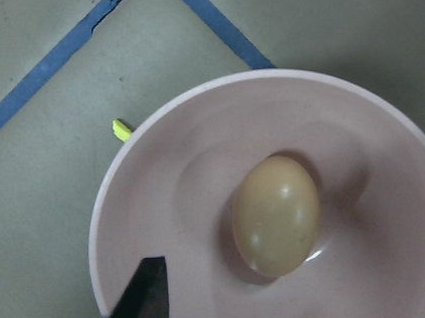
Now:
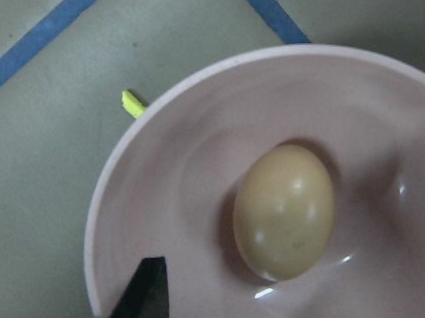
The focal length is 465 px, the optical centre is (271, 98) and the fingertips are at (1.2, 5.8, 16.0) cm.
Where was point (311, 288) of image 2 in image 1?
[302, 283]
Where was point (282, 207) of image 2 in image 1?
[274, 211]
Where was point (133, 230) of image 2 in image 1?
[133, 239]
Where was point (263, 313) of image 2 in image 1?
[258, 307]
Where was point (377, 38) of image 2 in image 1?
[333, 64]
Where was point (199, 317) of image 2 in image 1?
[198, 316]
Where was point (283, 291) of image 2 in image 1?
[277, 287]
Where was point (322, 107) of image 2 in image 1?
[299, 124]
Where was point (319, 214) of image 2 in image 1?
[306, 215]
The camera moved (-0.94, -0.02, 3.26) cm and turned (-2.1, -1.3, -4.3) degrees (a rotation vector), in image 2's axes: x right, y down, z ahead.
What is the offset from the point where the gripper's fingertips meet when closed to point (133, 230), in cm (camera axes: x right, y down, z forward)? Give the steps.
Match in image 1: (133, 239)
Lens distortion: small
With the camera's turn undone = (133, 239) rotated by (2.1, 1.3, 4.3) degrees = (136, 210)
Shift in y = 210 - 230 = -20 px
Pixels from centre = 210 - 98 = 112 px
Depth = (focal length * move down - pixels from centre * move ahead) / shift = (465 * (-0.02) - 112 * 3.26) / (-20) = (-9.3 - 365.12) / (-20) = -374.42 / (-20) = 18.7 cm
Right of the camera = (x - centre x) * depth / focal length = (133 - 271) * 18.7 / 465 = -5.5 cm
Down from the camera = (y - centre y) * depth / focal length = (230 - 98) * 18.7 / 465 = 5.3 cm
From the fingertips = (right, down, depth) - fingertips = (-5.5, 5.3, 18.7) - (1.2, 5.8, 16.0) = (-6.7, -0.5, 2.7) cm
Would closing now pinch that exact spot? no
